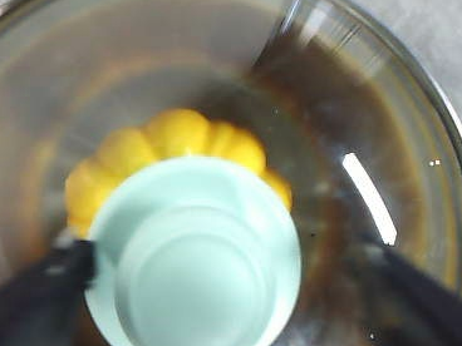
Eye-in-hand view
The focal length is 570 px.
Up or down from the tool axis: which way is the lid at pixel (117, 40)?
up
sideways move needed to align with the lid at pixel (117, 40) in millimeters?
left by 30 mm
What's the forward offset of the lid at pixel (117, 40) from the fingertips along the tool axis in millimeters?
55 mm
